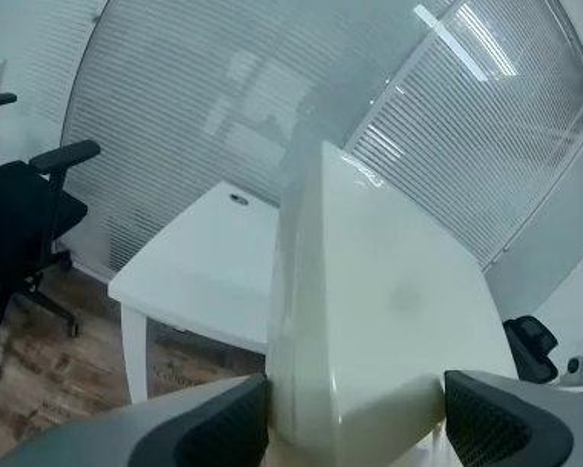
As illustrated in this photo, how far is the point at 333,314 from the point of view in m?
0.07

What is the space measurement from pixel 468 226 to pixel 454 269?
1.13 m

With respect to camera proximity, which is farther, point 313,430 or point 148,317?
point 148,317

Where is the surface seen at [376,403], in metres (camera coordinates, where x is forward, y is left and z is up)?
(0.059, -0.025, -0.055)

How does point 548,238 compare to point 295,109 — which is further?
point 548,238

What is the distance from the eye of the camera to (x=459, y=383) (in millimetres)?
54

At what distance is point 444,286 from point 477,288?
0.161 feet

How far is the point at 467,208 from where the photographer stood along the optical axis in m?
0.90

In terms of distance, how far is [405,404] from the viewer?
0.06 meters

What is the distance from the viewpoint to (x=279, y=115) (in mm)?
795

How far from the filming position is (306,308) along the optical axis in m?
0.08

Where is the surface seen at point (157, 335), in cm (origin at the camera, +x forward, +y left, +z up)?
(99.5, 64.2, -44.3)

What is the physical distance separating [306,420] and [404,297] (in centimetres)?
6.3

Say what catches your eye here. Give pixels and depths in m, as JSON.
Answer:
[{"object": "folder", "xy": [364, 381], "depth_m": 0.062}]

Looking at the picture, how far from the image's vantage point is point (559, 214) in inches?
32.87

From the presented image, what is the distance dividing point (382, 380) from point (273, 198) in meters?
0.88

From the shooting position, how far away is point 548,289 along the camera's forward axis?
1093mm

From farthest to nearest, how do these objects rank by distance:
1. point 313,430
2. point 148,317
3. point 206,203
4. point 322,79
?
point 322,79, point 206,203, point 148,317, point 313,430
